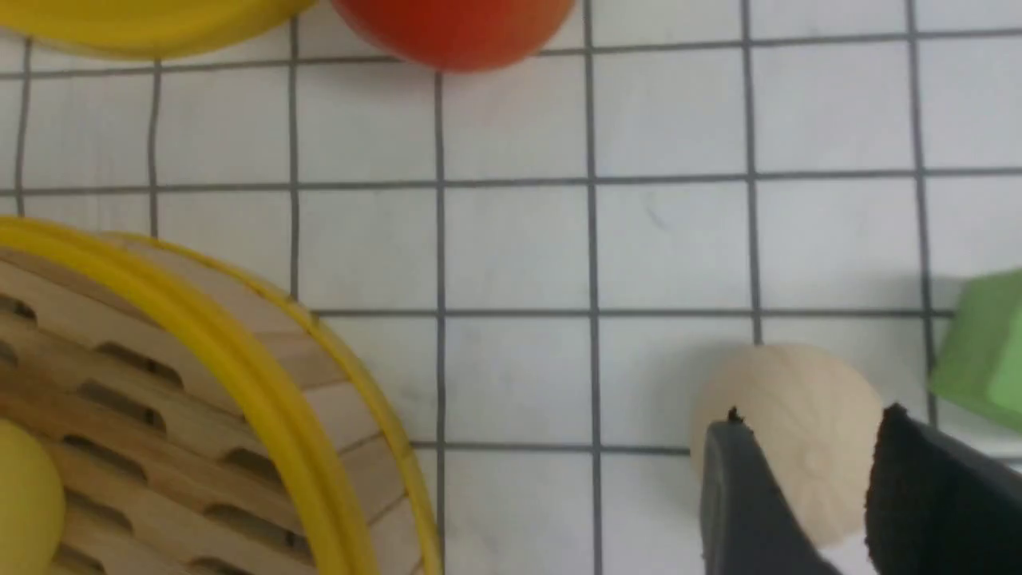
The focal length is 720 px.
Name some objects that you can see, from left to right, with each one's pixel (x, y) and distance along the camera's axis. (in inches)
yellow round object: [33, 503], 7.4 in
bamboo steamer basket: [192, 417], 7.6 in
yellow round object: [337, 531], 6.3 in
beige round object: [815, 420], 7.0 in
green block: [978, 369], 7.3 in

